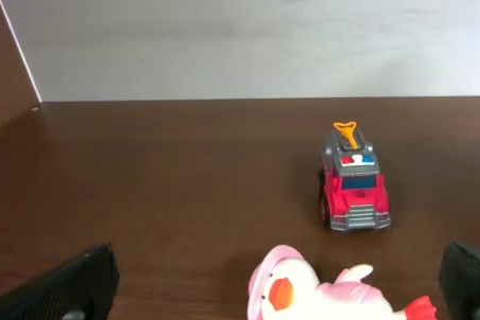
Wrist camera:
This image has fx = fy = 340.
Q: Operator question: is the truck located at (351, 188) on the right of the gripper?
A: yes
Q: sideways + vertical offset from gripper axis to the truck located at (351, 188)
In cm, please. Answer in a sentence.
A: The gripper should go 6.7 cm right and 11.4 cm down.
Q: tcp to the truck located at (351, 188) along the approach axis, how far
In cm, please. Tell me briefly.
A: Approximately 20.5 cm.
